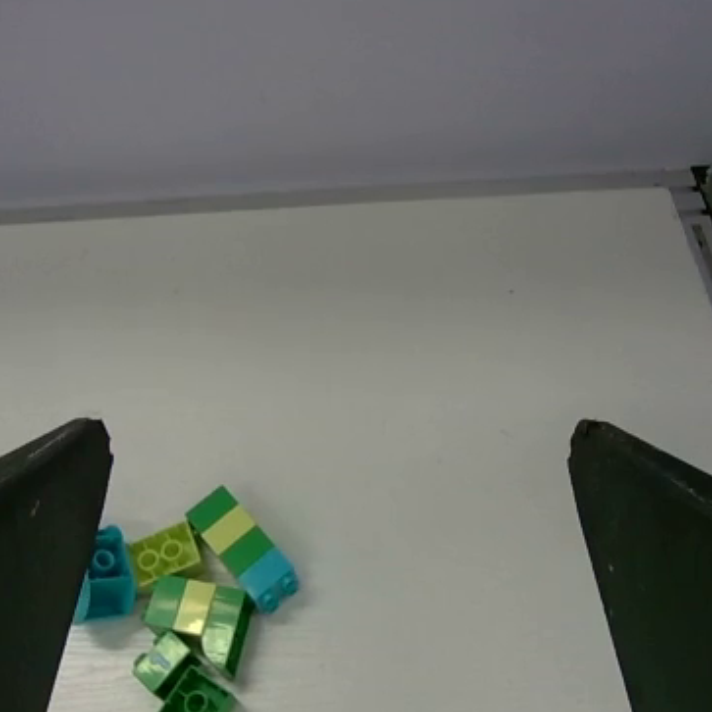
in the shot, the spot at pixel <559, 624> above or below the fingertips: below
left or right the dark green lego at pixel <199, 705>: left
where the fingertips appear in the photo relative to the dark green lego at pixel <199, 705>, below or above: above
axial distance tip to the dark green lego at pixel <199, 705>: 1.9 in
